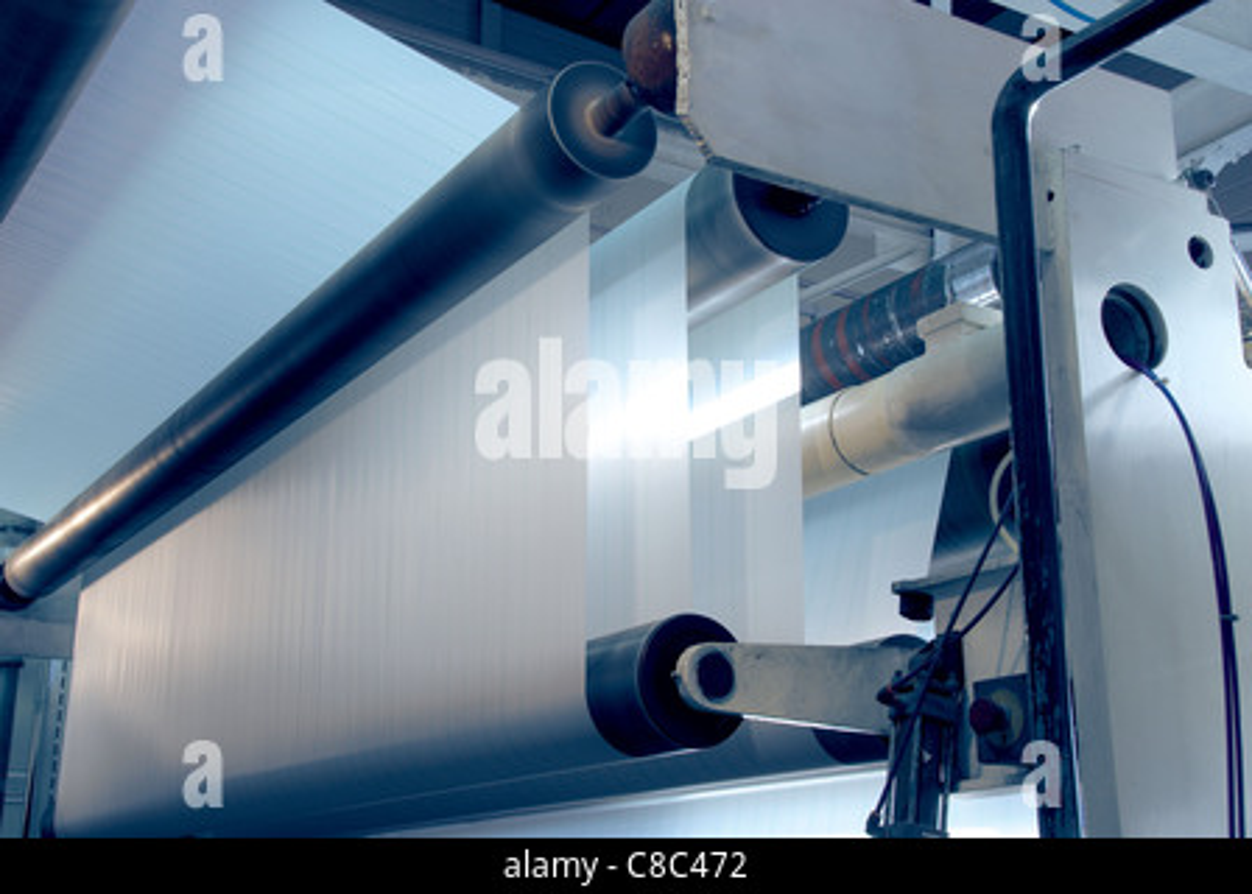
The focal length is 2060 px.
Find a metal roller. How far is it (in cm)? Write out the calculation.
Location: (892, 322)
Endpoints: (803, 378), (996, 255)
Apparent size = sqrt((996 - 803)^2 + (378 - 255)^2) = 229 px
Physical size: about 39.1 cm
Distance = focal length * physical size / apparent size = 2060 * 39.1 / 229 = 351.7 cm
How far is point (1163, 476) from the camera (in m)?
2.111
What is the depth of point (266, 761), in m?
3.179
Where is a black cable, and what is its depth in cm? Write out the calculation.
Location: (1222, 618)
Endpoints: (1155, 372), (1245, 831)
Apparent size = sqrt((1245 - 1155)^2 + (831 - 372)^2) = 468 px
Physical size: about 47.4 cm
Distance = focal length * physical size / apparent size = 2060 * 47.4 / 468 = 208.6 cm
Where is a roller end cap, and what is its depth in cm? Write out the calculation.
Location: (652, 688)
Endpoints: (641, 627), (663, 752)
Apparent size = sqrt((663 - 641)^2 + (752 - 627)^2) = 127 px
Physical size: about 14.7 cm
Distance = focal length * physical size / apparent size = 2060 * 14.7 / 127 = 238.4 cm
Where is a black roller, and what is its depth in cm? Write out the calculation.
Location: (750, 236)
Endpoints: (688, 264), (845, 205)
Apparent size = sqrt((845 - 688)^2 + (264 - 205)^2) = 168 px
Physical size: about 20.1 cm
Distance = focal length * physical size / apparent size = 2060 * 20.1 / 168 = 246.5 cm
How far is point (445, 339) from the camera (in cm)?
288.1
